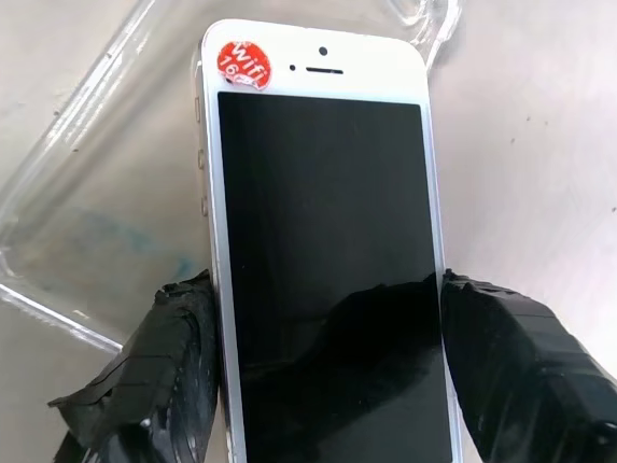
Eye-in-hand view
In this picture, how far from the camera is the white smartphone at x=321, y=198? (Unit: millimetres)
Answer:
94 millimetres
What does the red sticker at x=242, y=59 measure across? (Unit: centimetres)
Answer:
1.1 centimetres
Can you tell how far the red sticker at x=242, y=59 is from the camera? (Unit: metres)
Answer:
0.090 metres
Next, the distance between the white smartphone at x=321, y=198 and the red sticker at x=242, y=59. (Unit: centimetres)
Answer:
3.4 centimetres
